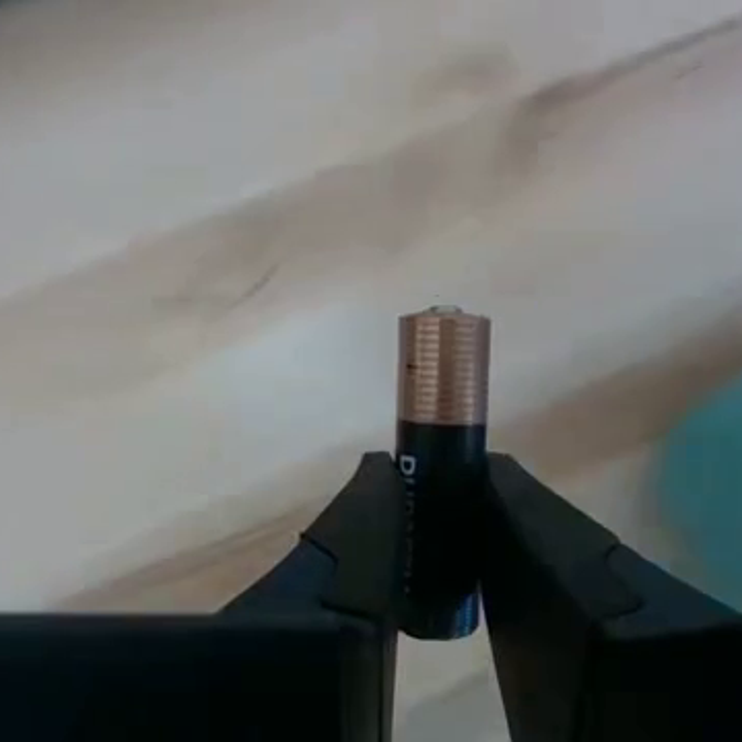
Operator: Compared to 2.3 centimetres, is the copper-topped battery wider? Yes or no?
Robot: No
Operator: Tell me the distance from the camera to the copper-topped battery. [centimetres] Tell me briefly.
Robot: It's about 9.7 centimetres away.
